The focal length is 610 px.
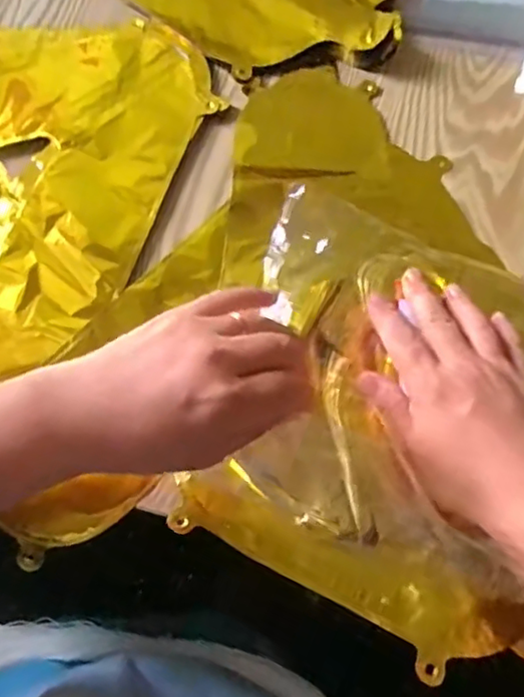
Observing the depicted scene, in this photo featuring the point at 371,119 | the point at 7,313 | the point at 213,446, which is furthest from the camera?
the point at 371,119

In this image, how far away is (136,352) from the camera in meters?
0.282

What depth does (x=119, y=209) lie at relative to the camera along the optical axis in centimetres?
44.4

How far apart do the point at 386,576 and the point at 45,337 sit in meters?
0.261

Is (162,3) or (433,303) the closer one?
(433,303)

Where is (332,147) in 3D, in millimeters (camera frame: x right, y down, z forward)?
(52, -153, 471)

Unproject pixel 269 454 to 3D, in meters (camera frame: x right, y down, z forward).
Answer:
(0.004, 0.064, 0.371)

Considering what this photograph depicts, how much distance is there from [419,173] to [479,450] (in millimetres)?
229

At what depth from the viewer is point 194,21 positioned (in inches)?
20.34

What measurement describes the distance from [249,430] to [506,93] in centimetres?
36.8

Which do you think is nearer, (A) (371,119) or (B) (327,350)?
(B) (327,350)

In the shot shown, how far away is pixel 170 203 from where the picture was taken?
0.450m

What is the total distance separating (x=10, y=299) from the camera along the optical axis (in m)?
0.416

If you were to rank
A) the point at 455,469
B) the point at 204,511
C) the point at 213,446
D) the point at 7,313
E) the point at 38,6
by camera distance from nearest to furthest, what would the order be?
the point at 213,446 → the point at 455,469 → the point at 204,511 → the point at 7,313 → the point at 38,6

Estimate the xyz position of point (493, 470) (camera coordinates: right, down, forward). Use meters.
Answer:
(0.115, 0.061, 0.316)

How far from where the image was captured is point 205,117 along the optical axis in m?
0.477

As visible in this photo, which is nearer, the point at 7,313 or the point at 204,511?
the point at 204,511

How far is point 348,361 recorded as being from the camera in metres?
0.394

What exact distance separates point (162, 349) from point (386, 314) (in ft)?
0.523

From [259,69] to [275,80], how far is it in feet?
0.052

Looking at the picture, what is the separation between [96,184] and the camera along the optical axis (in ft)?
1.487

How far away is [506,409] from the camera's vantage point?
327 mm

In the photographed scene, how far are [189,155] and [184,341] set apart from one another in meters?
0.232
